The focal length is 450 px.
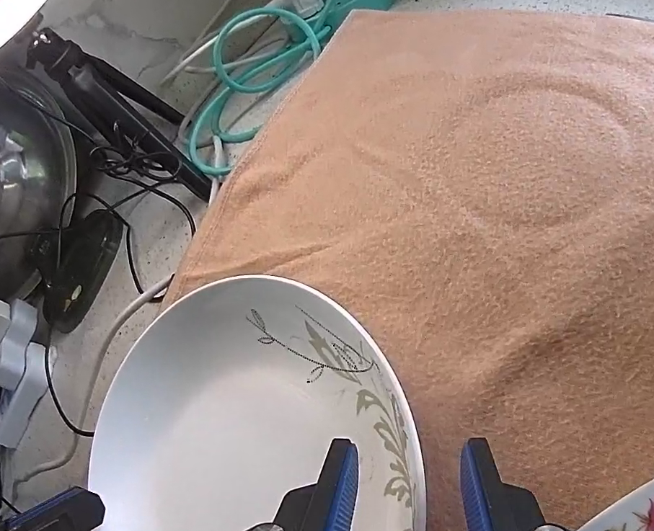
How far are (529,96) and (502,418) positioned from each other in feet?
0.51

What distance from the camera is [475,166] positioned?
18.8cm

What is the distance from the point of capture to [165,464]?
0.20m

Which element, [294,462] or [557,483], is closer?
[557,483]

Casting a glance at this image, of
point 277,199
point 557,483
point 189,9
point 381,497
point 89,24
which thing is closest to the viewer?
point 557,483

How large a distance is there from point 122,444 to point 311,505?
0.522 ft

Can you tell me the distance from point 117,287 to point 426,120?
0.963ft

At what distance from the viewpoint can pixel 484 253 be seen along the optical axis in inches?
6.47

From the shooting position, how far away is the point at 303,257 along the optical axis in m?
0.21

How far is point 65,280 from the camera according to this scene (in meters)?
0.41

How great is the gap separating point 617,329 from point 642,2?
0.30 metres

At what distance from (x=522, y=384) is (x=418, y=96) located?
165 millimetres

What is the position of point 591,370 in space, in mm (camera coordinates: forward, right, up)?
(125, 86, -33)

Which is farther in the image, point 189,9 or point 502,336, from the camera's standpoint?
point 189,9

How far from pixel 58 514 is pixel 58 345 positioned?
287 mm

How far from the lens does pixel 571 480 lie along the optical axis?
0.11 metres

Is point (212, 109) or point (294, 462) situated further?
point (212, 109)

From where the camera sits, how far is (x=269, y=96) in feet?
1.27

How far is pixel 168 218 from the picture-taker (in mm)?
371

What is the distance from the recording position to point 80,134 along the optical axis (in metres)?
0.48

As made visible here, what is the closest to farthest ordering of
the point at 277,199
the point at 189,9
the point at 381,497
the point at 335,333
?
the point at 381,497
the point at 335,333
the point at 277,199
the point at 189,9

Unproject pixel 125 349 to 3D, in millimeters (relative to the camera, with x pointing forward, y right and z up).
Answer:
(319, -159, -59)

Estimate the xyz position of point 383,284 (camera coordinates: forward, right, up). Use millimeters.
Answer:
(182, 23, -8)
